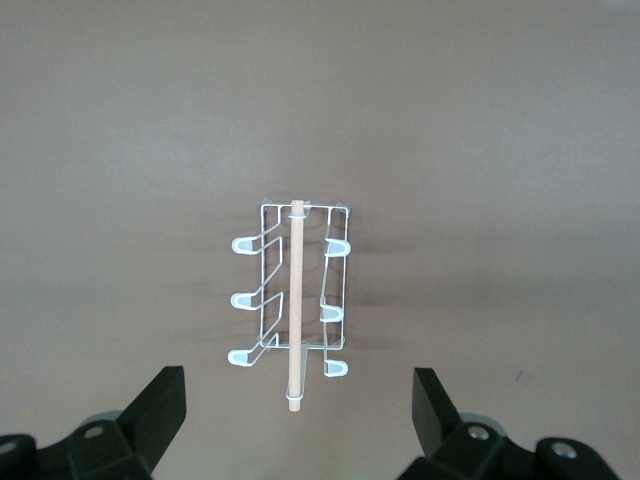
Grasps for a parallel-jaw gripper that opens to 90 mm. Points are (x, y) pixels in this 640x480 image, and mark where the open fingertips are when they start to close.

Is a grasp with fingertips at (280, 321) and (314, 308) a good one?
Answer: Yes

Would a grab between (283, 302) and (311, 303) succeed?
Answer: Yes

